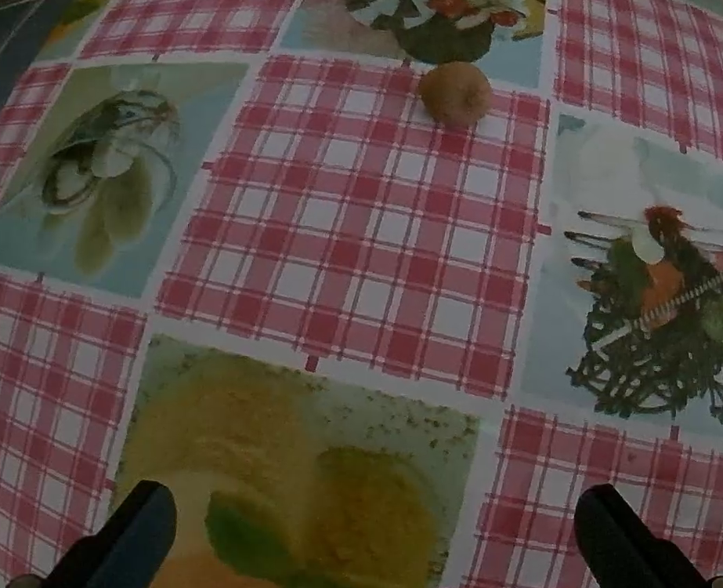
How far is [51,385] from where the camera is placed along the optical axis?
0.505 feet

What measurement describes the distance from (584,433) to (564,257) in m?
0.059

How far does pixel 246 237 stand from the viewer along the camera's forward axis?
6.54 inches

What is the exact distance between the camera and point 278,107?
0.185 m

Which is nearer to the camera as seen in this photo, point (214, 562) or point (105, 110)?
point (214, 562)

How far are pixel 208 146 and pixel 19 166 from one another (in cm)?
11.2

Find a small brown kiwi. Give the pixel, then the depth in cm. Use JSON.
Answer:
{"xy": [456, 94], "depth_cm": 15.9}

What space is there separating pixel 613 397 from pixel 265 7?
22.9 cm

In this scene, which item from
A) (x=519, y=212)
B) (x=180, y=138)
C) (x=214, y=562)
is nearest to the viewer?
(x=214, y=562)

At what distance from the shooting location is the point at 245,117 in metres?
0.185

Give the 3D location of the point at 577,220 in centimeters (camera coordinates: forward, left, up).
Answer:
(15.9, -7.7, 2.8)

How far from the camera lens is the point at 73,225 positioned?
17.6cm

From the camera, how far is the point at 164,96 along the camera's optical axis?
0.194 meters

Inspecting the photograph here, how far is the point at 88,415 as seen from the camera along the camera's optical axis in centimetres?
14.9

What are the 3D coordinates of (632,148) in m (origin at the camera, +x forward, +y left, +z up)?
(0.167, -0.109, 0.062)

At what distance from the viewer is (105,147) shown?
188 millimetres

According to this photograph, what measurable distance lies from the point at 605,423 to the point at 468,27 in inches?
6.89

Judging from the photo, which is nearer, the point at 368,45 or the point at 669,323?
the point at 669,323
